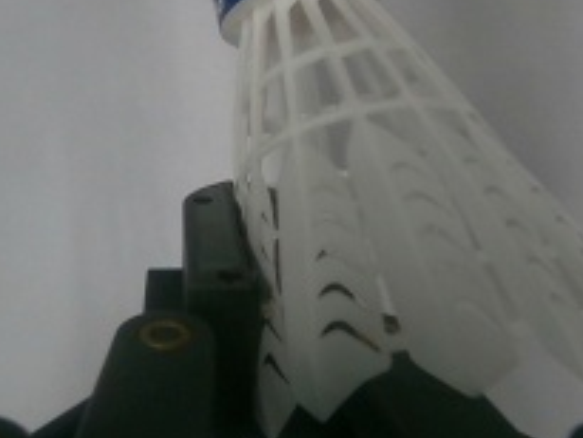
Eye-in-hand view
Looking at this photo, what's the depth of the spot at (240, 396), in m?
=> 0.081 m
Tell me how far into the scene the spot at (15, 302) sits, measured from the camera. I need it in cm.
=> 17.5 cm
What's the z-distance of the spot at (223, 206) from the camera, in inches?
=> 4.0 in
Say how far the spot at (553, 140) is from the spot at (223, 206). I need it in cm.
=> 13.3 cm
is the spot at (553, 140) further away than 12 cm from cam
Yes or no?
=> Yes
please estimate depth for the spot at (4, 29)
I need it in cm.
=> 17.9 cm
